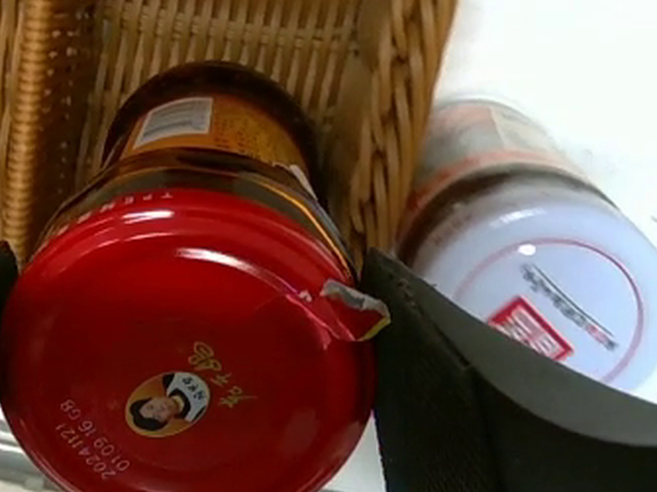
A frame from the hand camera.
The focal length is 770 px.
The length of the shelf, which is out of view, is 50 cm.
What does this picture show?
A close-up from above shows a jar with a red lid and a jar with a white lid on either side of a woven wicker edge, with dark gripper parts near the bottom.

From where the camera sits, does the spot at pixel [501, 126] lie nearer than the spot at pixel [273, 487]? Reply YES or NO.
NO

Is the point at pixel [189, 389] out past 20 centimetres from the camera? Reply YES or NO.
NO

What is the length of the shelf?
The shelf is 50 cm long.

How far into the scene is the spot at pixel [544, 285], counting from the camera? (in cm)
roughly 18.8 centimetres

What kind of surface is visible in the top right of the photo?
It is a plain white surface.

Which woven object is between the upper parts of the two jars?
Basket

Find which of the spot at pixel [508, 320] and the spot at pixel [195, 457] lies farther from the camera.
the spot at pixel [508, 320]

